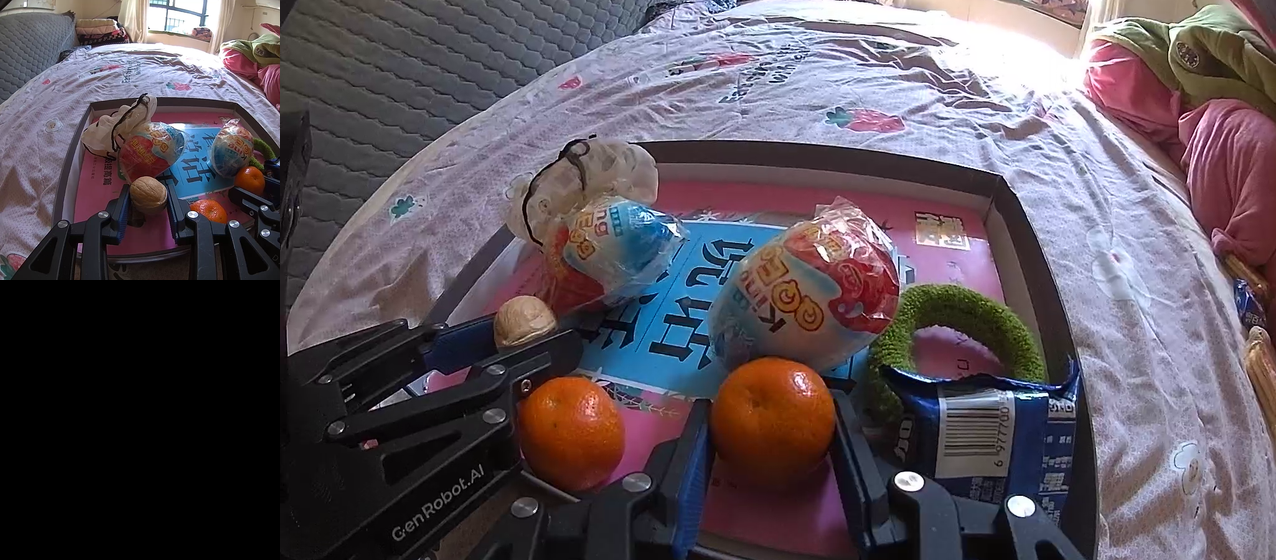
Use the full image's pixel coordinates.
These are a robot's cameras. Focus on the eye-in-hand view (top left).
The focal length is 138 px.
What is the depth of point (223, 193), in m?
0.137
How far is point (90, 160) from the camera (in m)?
0.164
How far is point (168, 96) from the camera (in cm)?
29.6
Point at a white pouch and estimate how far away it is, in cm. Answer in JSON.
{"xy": [118, 131], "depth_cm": 12.9}
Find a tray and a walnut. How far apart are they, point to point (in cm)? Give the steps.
Tray: at (67, 169), depth: about 12.7 cm
Walnut: at (148, 194), depth: about 9.8 cm
Offset across the image: about 8.8 cm
Depth offset = 12.7 - 9.8 = 2.9 cm
Straight-line distance = sqrt(offset across the image^2 + depth offset^2) = sqrt(8.8^2 + 2.9^2) = 9.3 cm
